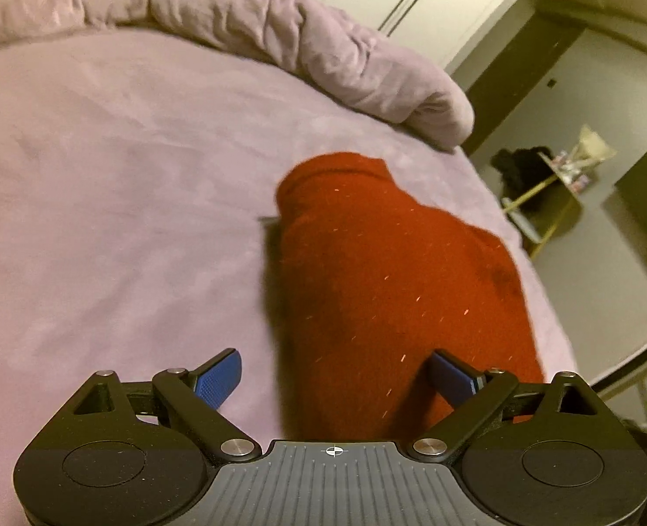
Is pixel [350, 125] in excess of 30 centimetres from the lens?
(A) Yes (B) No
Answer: A
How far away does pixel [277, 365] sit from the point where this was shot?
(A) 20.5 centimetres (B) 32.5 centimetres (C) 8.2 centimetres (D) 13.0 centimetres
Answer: A
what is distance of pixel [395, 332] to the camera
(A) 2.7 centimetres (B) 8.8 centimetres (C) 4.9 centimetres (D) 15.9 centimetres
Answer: D
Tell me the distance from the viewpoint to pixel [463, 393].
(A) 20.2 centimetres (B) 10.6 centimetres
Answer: B
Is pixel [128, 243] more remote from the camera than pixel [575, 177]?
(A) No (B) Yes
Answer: A
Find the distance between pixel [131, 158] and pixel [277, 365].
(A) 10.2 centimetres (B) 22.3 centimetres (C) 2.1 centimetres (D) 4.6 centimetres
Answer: B
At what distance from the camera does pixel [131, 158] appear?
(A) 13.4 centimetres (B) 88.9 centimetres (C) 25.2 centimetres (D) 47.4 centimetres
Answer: C
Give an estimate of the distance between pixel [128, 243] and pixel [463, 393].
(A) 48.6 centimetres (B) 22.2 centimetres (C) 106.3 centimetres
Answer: B
